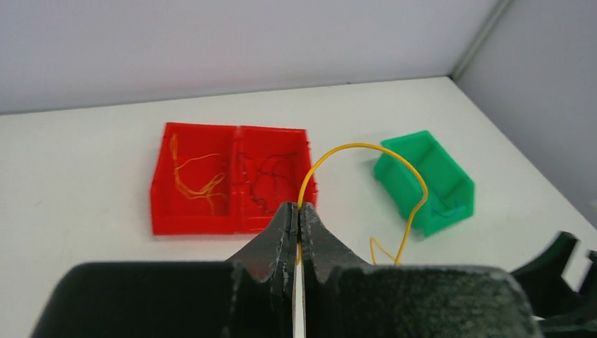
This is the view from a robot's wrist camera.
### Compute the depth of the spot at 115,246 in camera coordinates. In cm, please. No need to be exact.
45 cm

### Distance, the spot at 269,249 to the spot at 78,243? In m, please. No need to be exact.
0.48 m

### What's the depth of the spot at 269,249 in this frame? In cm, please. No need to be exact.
9 cm

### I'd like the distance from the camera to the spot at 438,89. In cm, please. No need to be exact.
86 cm

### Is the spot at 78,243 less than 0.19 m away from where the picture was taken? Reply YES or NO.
NO

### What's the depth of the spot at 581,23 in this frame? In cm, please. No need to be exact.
64 cm

